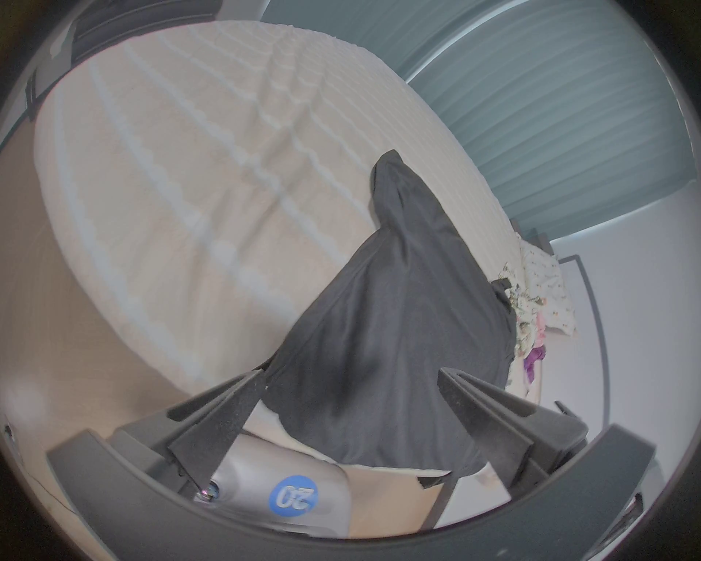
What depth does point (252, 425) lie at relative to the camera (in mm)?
115

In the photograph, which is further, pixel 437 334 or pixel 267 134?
pixel 437 334

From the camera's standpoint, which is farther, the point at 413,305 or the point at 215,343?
the point at 413,305

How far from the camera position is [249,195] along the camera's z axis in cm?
14.6

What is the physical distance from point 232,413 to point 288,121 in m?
0.291

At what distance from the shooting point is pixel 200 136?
0.127m

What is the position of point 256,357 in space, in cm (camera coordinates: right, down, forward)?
(-6.7, 5.5, 12.3)

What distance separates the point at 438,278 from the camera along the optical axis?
273mm

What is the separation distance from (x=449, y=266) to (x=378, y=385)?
23.6 cm

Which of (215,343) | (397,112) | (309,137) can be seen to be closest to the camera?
(215,343)

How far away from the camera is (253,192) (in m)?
0.149

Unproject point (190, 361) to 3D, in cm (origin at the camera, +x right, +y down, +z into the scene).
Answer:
(-10.8, 5.4, 9.9)

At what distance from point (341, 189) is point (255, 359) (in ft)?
0.646

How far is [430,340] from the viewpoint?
0.750 feet

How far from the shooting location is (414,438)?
17.6 cm

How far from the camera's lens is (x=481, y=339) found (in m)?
0.324

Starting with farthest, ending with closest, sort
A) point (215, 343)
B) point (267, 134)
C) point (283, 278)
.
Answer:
1. point (267, 134)
2. point (283, 278)
3. point (215, 343)

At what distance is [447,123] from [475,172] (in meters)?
0.612

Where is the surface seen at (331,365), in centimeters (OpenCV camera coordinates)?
(-1.5, 6.9, 14.5)

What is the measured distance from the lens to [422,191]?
311 mm

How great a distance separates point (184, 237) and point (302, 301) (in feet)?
0.346

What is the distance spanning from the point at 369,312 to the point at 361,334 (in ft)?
0.078

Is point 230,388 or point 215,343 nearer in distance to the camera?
point 230,388
